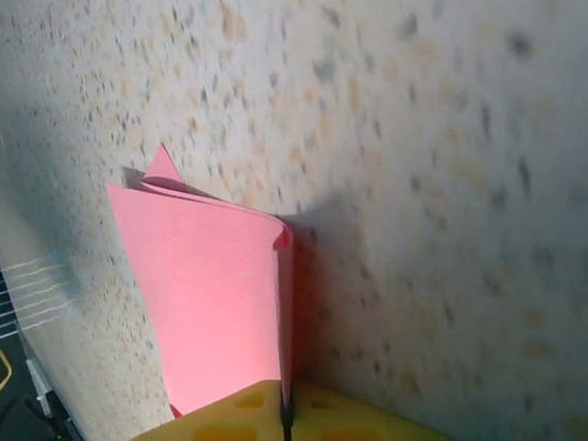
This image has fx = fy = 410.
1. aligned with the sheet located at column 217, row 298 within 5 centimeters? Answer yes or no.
yes
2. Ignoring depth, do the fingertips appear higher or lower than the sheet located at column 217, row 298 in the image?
lower
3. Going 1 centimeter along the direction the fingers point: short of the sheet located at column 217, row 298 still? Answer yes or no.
yes
